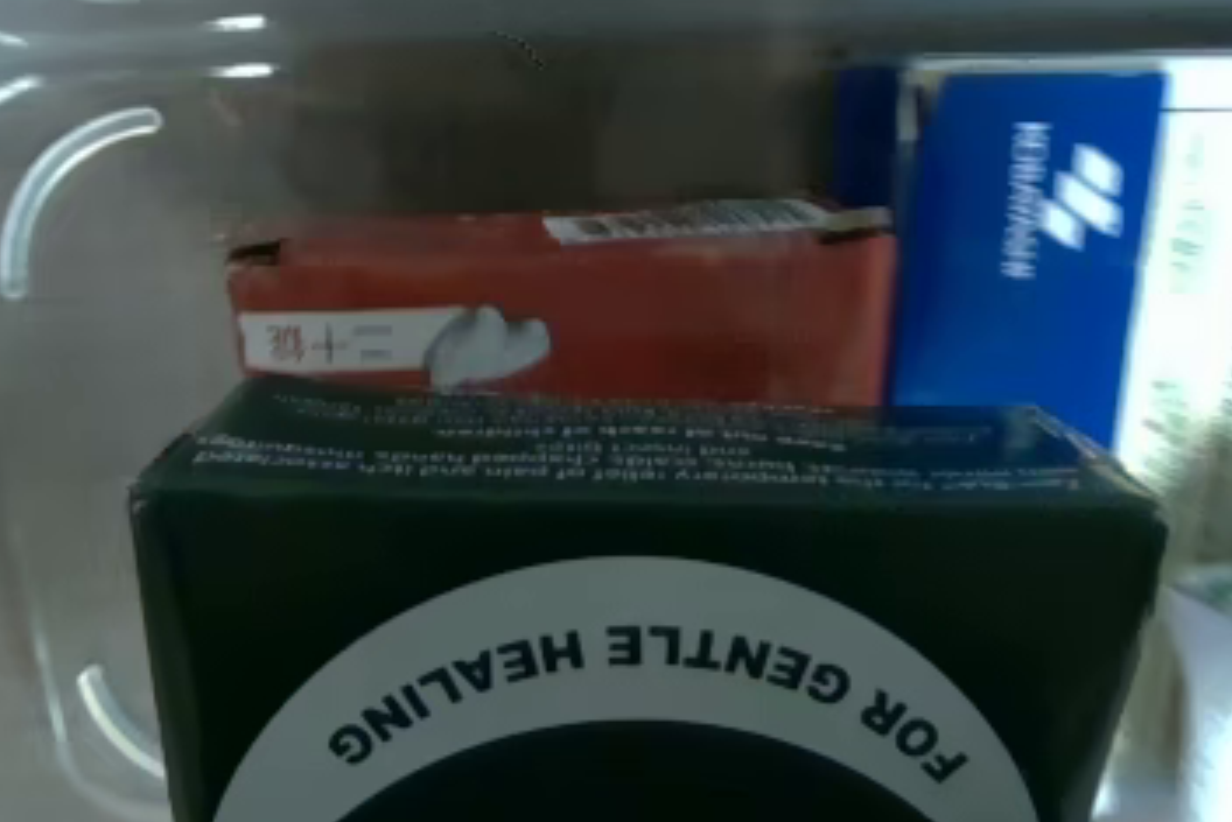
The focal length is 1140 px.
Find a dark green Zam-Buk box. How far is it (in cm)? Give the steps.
Position in the image: (638, 680)
Edge pixels: (164, 737), (1102, 757)
Size in the image = sqrt((1102 - 164)^2 + (757 - 737)^2) = 938 px
Physical size ≈ 5.8 cm
Distance = focal length * physical size / size in the image = 1140 * 5.8 / 938 = 7.0 cm
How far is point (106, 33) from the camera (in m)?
0.14
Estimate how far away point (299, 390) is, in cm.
8.5
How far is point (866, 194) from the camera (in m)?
0.13
